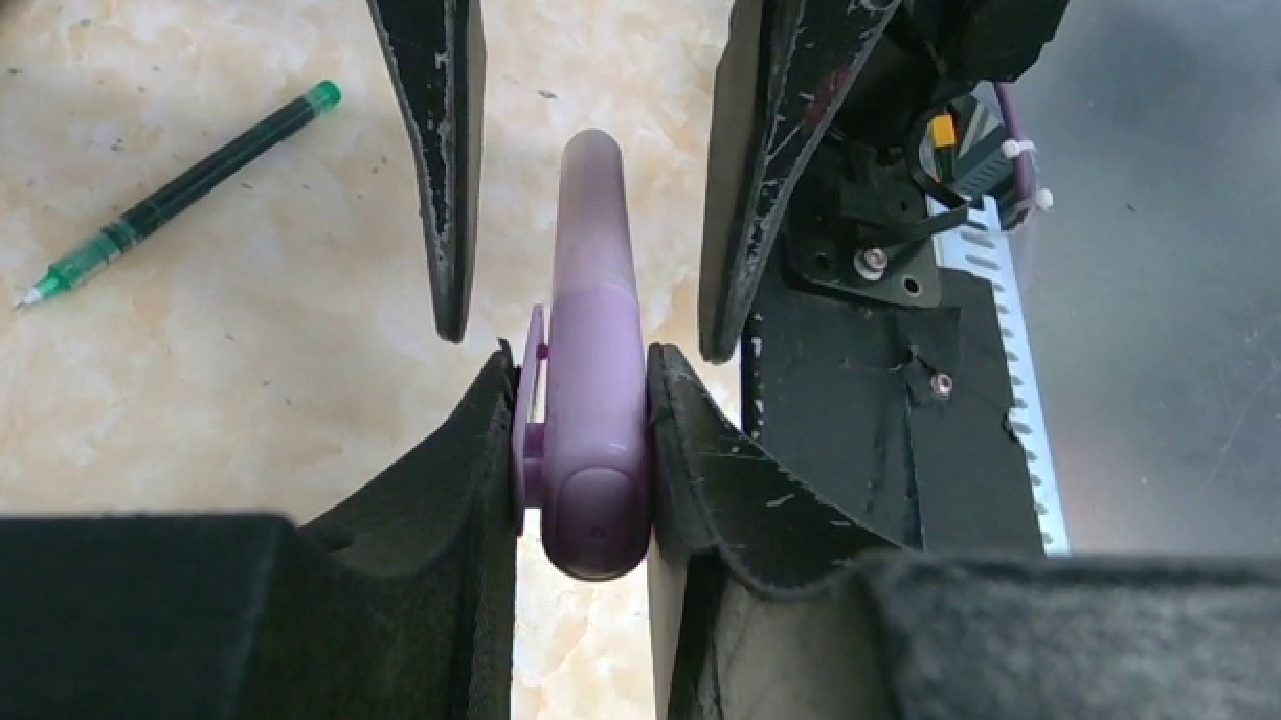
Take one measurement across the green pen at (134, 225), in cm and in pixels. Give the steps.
Physical size ≈ 12.1 cm
Endpoints: (17, 308), (334, 86)
Size in the image = √((334 − 17)² + (308 − 86)²) = 387 px
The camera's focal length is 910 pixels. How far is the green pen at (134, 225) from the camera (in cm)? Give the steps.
Depth = focal length × physical size ÷ size in the image = 910 × 12.1 ÷ 387 = 28.5 cm
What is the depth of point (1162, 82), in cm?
52.7
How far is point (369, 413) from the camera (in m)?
0.27
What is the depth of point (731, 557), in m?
0.07
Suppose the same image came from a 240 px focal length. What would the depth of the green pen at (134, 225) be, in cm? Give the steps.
Depth = focal length × physical size ÷ size in the image = 240 × 12.1 ÷ 387 = 7.5 cm
